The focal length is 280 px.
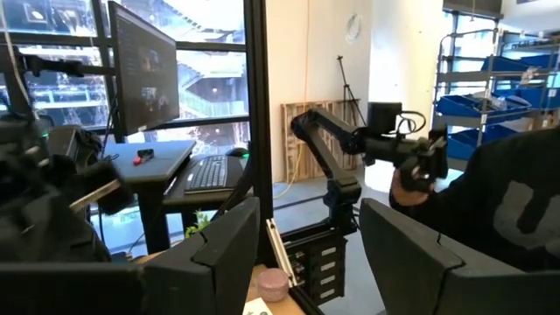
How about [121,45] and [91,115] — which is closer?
[121,45]

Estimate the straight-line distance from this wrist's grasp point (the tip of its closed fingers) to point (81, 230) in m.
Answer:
0.28

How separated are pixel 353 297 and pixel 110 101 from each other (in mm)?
2790

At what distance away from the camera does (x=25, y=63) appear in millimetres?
809

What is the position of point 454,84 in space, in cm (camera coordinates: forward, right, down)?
(367.1, 224.7, -99.1)

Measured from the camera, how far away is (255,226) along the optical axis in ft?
0.30

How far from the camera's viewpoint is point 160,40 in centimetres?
111.6

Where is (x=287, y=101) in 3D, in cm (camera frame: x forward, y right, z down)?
(340.9, 5.7, -71.1)

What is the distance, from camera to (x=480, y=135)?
3.40 meters

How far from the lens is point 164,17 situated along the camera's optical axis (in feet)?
9.48

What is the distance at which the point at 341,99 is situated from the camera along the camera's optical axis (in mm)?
3642

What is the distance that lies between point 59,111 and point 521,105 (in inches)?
214.11

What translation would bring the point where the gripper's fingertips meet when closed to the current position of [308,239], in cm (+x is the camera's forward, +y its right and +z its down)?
(63.6, 5.8, 18.9)

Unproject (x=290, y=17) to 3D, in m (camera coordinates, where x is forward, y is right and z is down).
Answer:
(3.152, 0.082, -1.591)

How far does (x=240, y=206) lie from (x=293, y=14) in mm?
3474

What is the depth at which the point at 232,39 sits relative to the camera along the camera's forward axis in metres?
3.29

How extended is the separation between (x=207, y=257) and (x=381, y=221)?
52 millimetres

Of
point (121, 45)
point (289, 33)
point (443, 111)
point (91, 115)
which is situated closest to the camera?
point (121, 45)

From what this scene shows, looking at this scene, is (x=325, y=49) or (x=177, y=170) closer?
(x=177, y=170)

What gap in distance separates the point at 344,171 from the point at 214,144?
280.8cm

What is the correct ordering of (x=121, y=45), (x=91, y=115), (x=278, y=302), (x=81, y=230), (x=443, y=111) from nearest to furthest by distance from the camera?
(x=81, y=230) → (x=278, y=302) → (x=121, y=45) → (x=91, y=115) → (x=443, y=111)

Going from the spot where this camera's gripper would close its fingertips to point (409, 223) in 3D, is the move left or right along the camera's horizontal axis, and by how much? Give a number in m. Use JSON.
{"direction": "right", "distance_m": 0.026}

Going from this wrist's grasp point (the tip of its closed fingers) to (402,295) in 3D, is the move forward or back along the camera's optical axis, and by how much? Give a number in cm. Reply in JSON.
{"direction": "back", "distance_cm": 3.5}

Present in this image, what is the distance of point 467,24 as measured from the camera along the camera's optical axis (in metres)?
3.72

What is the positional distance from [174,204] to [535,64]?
4.86 meters

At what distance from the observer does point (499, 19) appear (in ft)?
12.12

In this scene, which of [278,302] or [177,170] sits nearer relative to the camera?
[278,302]
